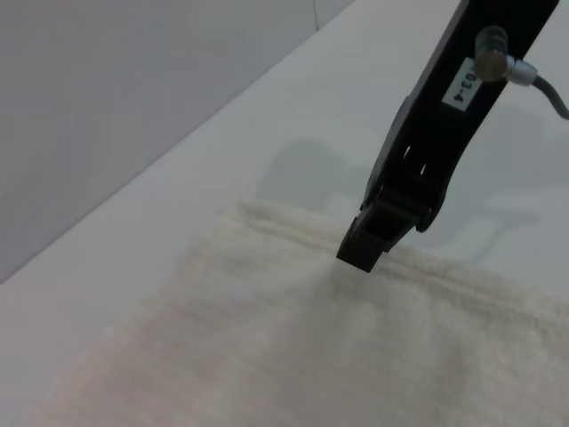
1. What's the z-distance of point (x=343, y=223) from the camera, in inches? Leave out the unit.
12.9
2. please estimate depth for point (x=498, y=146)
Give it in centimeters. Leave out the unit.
35.7
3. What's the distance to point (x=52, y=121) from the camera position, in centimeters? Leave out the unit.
33.9
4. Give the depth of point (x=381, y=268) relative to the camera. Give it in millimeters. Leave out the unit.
295
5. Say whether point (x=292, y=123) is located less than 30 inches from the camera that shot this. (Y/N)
Y
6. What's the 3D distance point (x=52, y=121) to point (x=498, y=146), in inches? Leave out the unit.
11.2
